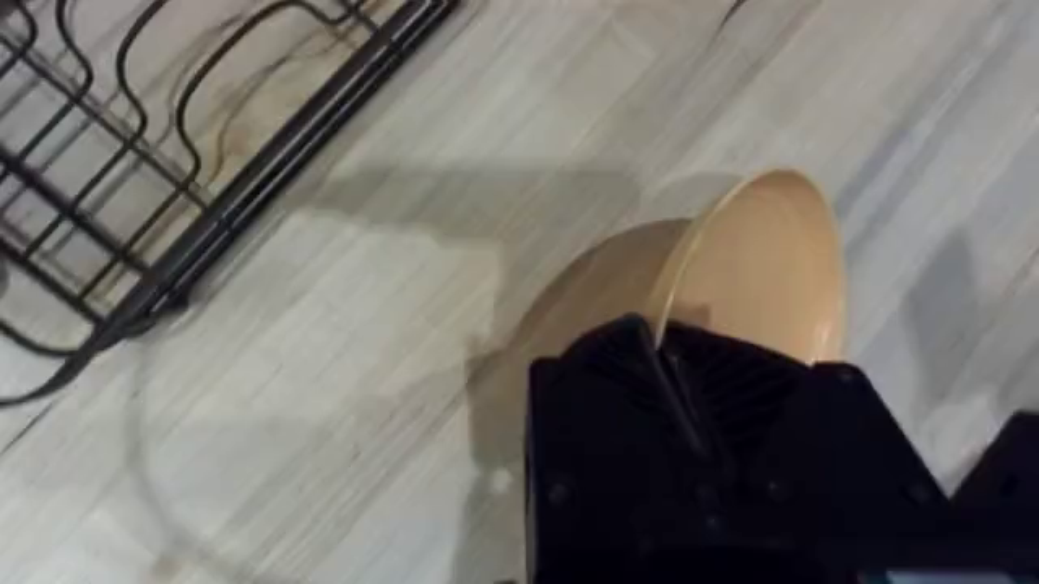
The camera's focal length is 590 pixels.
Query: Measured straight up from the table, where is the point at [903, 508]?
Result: It's 20.8 centimeters up.
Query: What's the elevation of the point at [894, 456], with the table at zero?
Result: Its height is 19.8 centimeters.
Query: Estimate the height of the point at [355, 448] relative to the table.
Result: It's 0.0 centimeters up.
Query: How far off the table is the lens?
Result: It's 28.9 centimeters up.
